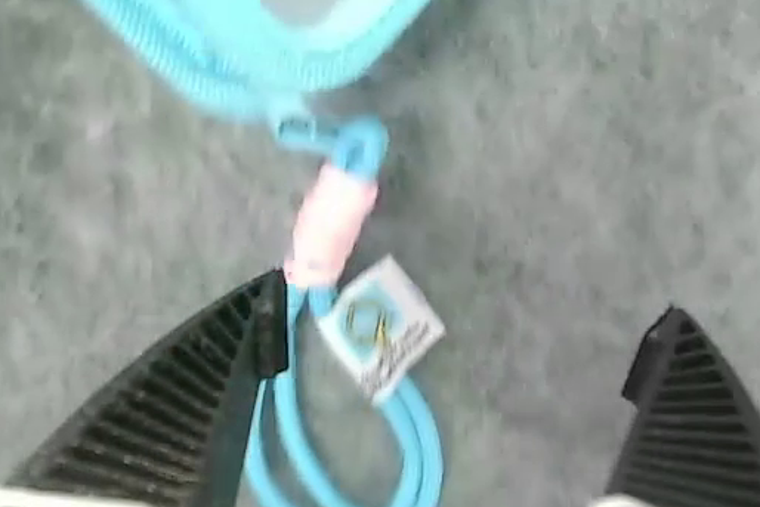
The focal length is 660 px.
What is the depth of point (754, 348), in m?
0.205
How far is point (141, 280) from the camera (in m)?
0.182
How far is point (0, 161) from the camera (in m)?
0.177
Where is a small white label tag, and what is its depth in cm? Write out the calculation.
Pixel: (382, 325)
Opposite edges: (341, 361), (423, 296)
Size in pixels = √((423 - 341)² + (361 - 296)²) = 105 px
Actual size ≈ 3.0 cm
Depth = focal length · actual size / size in pixels = 660 · 3.0 / 105 = 18.9 cm
